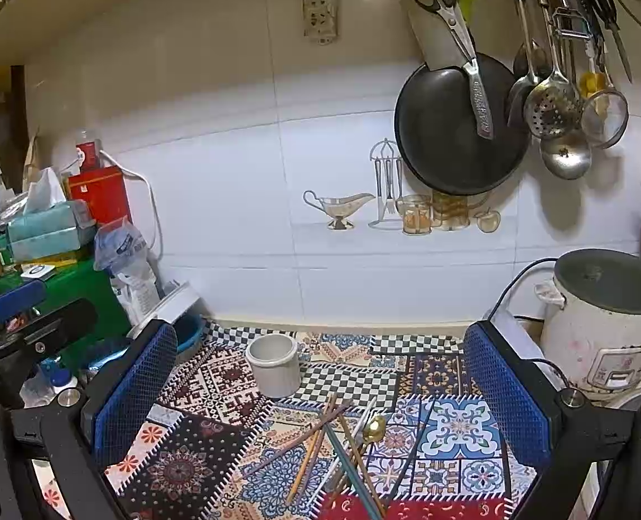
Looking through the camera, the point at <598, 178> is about 49.5 centimeters away.
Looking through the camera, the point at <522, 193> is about 55.0 centimeters away.
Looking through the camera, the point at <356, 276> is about 69.2 centimeters away.
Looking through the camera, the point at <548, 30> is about 35.1 centimeters away.
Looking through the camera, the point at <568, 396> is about 6.6 centimeters away.
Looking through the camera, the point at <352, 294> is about 71.0 centimeters away.
